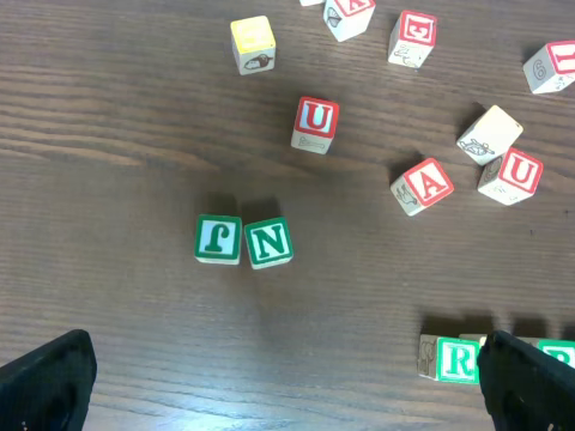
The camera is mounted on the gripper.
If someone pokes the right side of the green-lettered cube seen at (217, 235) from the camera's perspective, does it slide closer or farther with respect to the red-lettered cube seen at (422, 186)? farther
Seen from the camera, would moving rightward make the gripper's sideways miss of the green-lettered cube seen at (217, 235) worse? yes
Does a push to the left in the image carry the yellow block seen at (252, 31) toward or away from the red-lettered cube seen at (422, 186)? away from
